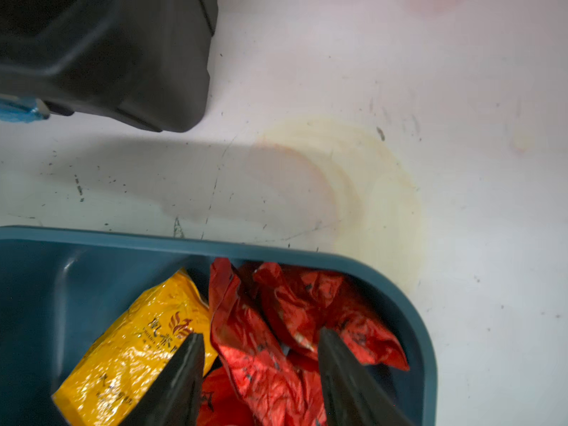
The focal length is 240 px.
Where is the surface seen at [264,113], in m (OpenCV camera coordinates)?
(-0.015, -0.066, 0.167)

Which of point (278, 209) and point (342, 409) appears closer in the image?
point (342, 409)

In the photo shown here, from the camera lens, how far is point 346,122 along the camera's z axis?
17.0 cm

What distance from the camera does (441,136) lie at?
0.570ft

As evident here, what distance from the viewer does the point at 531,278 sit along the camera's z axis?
0.591 feet

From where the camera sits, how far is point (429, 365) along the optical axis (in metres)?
0.112

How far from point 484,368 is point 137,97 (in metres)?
0.261

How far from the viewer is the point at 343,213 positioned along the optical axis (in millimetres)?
173

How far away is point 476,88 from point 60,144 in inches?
11.71

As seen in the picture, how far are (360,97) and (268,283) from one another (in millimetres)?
132

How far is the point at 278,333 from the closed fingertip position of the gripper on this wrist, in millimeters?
27

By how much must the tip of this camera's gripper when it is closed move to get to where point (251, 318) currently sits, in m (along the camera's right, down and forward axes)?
(-0.006, -0.001, 0.021)

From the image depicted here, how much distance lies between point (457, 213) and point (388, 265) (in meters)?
0.057

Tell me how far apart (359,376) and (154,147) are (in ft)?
0.567

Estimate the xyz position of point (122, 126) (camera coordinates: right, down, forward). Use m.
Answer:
(-0.119, -0.059, 0.162)

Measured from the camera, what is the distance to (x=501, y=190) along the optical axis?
6.96 inches

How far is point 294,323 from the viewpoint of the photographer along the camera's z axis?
0.117 m

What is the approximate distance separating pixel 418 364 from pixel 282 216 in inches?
4.06

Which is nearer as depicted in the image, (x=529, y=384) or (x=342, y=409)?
(x=342, y=409)

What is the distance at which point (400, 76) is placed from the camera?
171 mm

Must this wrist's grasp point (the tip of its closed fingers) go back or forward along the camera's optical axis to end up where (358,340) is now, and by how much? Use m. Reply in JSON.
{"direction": "forward", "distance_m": 0.022}

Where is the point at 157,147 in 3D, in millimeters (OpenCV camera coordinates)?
(-93, -45, 164)

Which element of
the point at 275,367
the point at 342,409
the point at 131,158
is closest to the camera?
the point at 342,409

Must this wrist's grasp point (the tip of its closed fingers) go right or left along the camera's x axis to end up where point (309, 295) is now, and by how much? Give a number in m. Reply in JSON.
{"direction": "right", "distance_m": 0.023}

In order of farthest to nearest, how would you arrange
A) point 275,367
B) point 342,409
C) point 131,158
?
point 131,158, point 275,367, point 342,409

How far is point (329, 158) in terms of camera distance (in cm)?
17.1

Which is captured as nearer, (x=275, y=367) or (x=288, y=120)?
(x=275, y=367)
